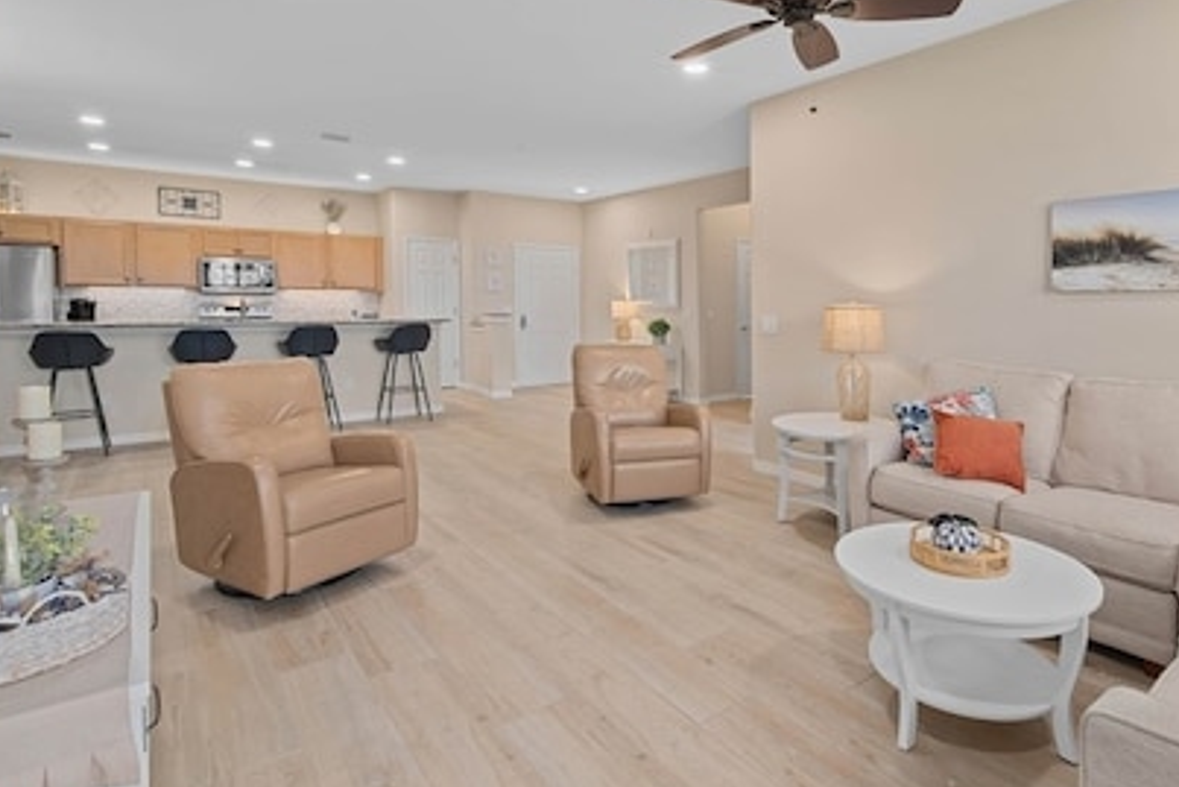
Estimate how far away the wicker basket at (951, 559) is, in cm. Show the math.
Edge pixels: (909, 547), (1010, 558)
True span ≈ 29.9 cm
Span in pixels = sqrt((1010 - 909)^2 + (558 - 547)^2) = 102 px
Focal length ≈ 650 px
Distance = focal length * true span / span in pixels = 650 * 29.9 / 102 = 190.5 cm
